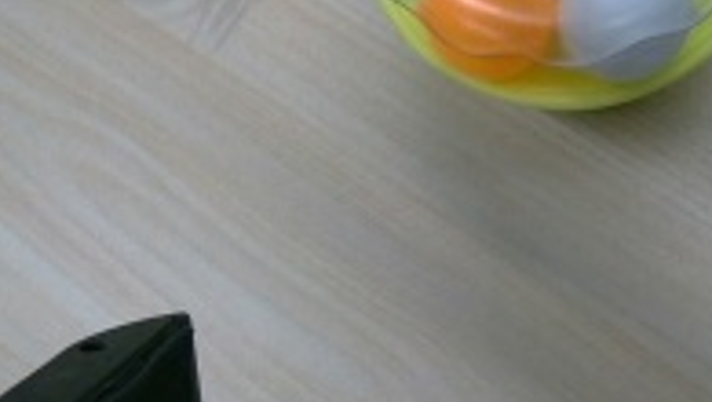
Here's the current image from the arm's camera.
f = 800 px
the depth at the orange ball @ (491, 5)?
5.7 in

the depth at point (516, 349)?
7.2 in

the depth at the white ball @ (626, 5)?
5.4 in

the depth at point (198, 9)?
8.8 in

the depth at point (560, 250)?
7.2 in

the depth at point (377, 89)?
8.1 in

